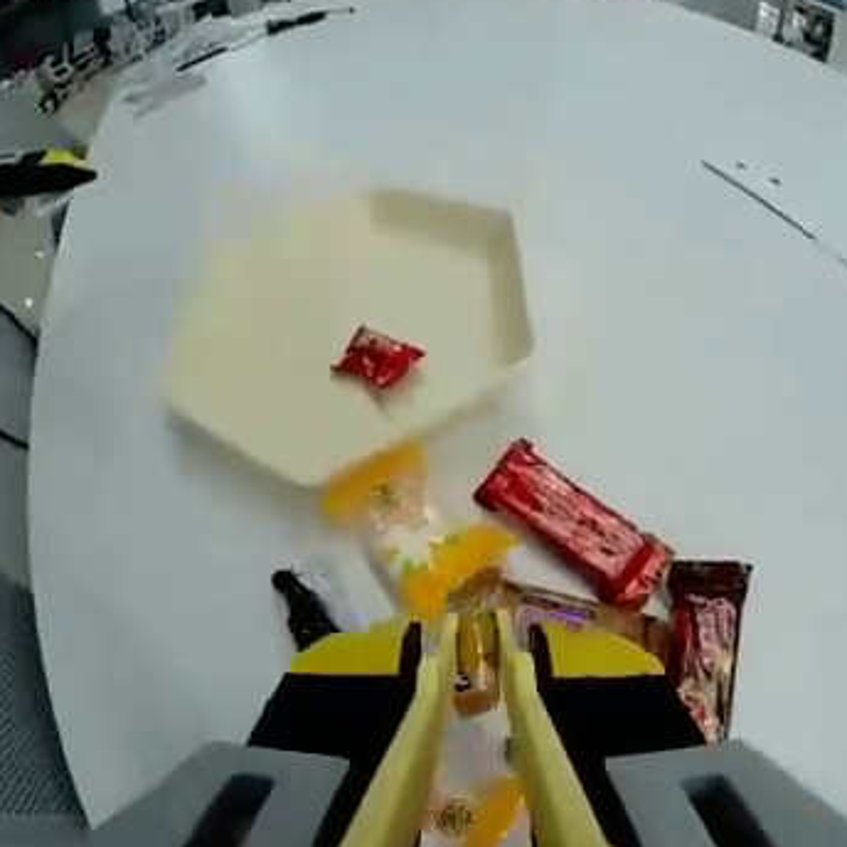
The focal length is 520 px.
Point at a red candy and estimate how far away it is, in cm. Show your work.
Position in the image: (582, 530)
Edge pixels: (557, 552), (595, 501)
Span in the image = sqrt((595 - 557)^2 + (552 - 501)^2) = 64 px
Actual span: about 2.6 cm
Distance from the camera = focal length * actual span / span in the image = 520 * 2.6 / 64 = 21.1 cm
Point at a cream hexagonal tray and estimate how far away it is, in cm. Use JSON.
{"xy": [414, 267], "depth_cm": 31.6}
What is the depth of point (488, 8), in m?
0.81
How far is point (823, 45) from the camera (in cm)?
211.8
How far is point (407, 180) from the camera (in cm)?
39.3
